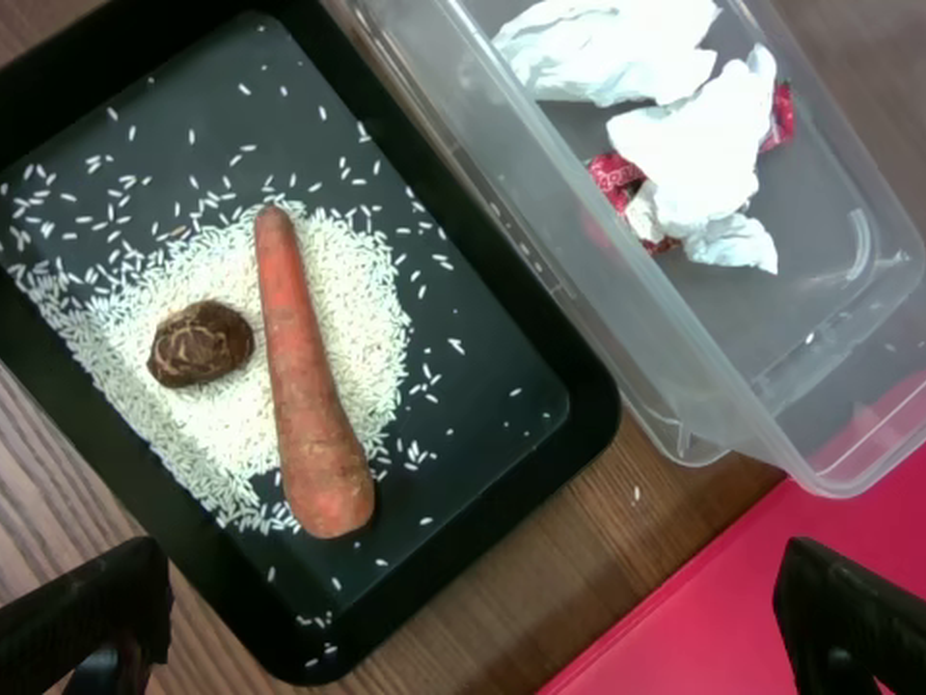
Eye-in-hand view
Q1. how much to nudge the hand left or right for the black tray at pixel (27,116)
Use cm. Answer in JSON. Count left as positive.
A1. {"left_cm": 19}

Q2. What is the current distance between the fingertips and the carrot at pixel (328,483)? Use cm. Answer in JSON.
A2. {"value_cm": 17}

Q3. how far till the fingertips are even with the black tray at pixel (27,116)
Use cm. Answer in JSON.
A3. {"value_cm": 20}

